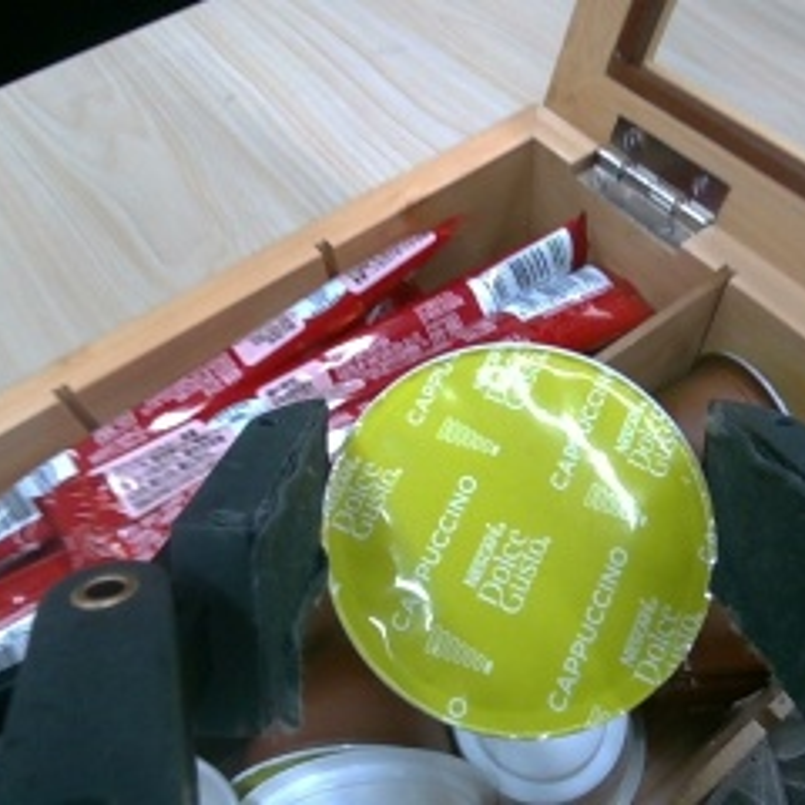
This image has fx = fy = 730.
Tell me how wide the yellow-green capsule at x=518, y=541 is.
46 millimetres
Quick one: depth of the yellow-green capsule at x=518, y=541?
83 millimetres
